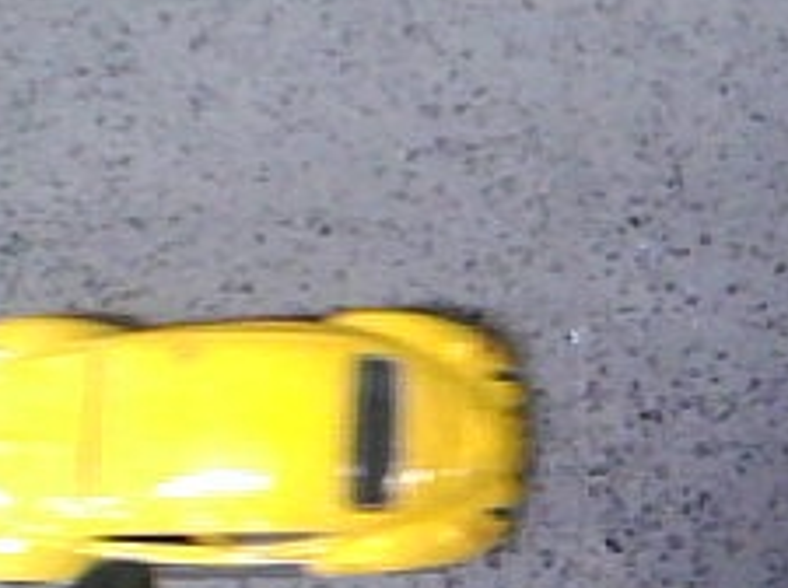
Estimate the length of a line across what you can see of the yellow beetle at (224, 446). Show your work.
True size ≈ 4.2 cm
Edge pixels: (222, 323), (227, 568)
Apparent size = √((227 - 222)² + (568 - 323)²) = 245 px
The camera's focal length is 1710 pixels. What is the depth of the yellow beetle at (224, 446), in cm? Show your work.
Distance = focal length · true size / apparent size = 1710 · 4.2 / 245 = 29.3 cm
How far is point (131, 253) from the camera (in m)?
0.332
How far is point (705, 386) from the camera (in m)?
0.311
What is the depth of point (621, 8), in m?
0.331
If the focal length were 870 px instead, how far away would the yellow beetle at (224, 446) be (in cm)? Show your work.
Distance = focal length · true size / apparent size = 870 · 4.2 / 245 = 14.9 cm
